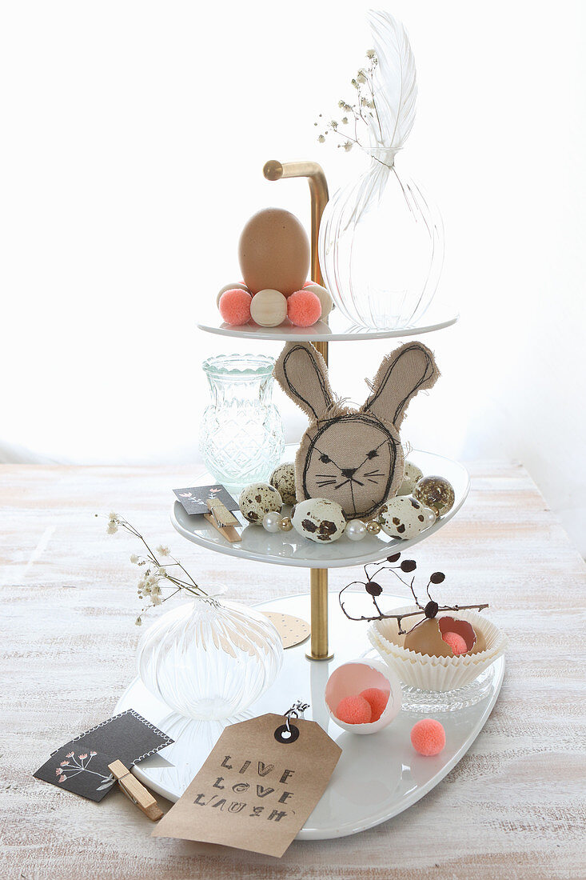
So how far away from us is the top tier plate seen at [327, 330] in this picture in mm? -> ~752 millimetres
What's the 3D distance the middle tier plate seen at [311, 550] to the white round plate seen at [360, 762] in mm? -> ~138 millimetres
Depth to the white round plate seen at [360, 762], please. Answer in mm. -> ~778 millimetres
Order the middle tier plate seen at [311, 550] and point [548, 555] by distance to the camera: which is closest? -> the middle tier plate seen at [311, 550]
Estimate how far the top tier plate seen at [327, 330] lies from the kraft paper tag seen at [255, 786] in the physical scene. Answer in mm. -> ~274 millimetres
What is the distance between the camera and the kraft paper tag in mm? -> ~749 millimetres
